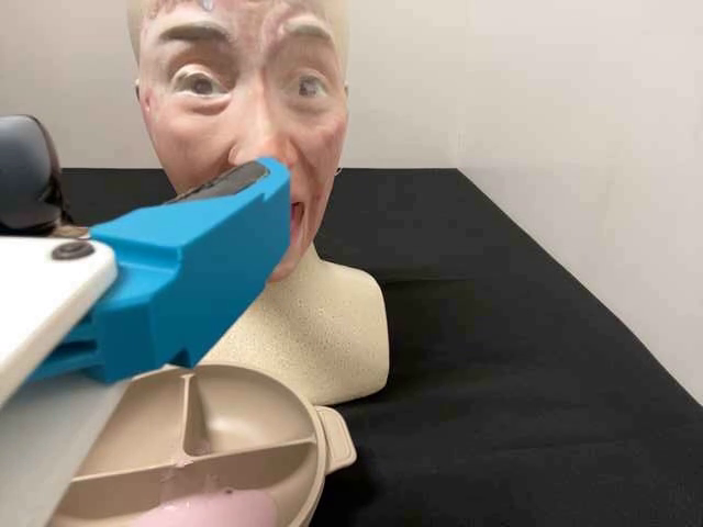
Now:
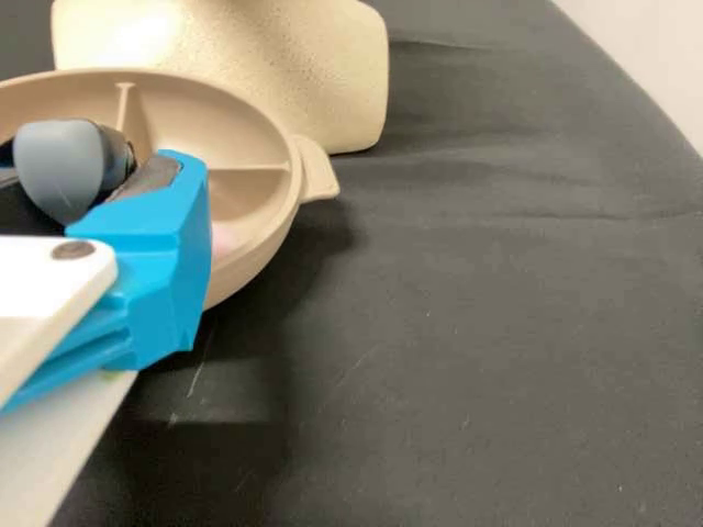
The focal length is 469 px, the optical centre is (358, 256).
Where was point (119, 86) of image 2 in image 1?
[183, 377]
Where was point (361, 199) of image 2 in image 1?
[377, 447]
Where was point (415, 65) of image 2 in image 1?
[412, 303]
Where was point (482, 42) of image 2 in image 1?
[465, 273]
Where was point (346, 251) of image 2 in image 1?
[368, 507]
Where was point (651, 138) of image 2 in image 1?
[623, 352]
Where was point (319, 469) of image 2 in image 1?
out of view
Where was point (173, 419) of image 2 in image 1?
out of view
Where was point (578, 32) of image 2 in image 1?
[544, 252]
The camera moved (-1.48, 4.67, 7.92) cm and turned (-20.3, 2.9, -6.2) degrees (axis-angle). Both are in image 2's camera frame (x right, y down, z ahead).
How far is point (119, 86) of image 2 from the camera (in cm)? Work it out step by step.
Same point in image 1: (183, 377)
Lens distortion: small
With the camera's turn undone = (183, 377) rotated by (20.3, -2.9, 6.2) degrees = (156, 188)
Parallax in y = 188 - 86 = 102 px
Pixels from centre = 188 - 256 = -68 px
Depth = (focal length × move down - pixels from centre × move ahead) / parallax = (469 × 4.67 - (-68) × 7.92) / 102 = (2190.23 - (-538.56)) / 102 = 2728.79 / 102 = 26.8 cm
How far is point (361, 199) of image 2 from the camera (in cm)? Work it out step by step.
Same point in image 1: (377, 447)
Lens distortion: small
With the camera's turn undone = (377, 447) rotated by (20.3, -2.9, 6.2) degrees = (342, 271)
Parallax in y = 271 - 199 = 72 px
Pixels from centre = 271 - 256 = 15 px
Depth = (focal length × move down - pixels from centre × move ahead) / parallax = (469 × 4.67 - 15 × 7.92) / 72 = (2190.23 - 118.8) / 72 = 2071.43 / 72 = 28.8 cm
